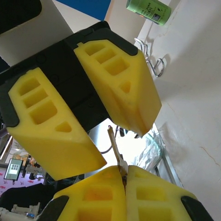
Depth of the surface at (213, 91) from the viewer in cm?
=> 25.9
Can you tell me which is farther away, the surface at (185, 169) or the surface at (34, 154)?
=> surface at (185, 169)
What is the depth value of the surface at (153, 140) in cm?
=> 37.2
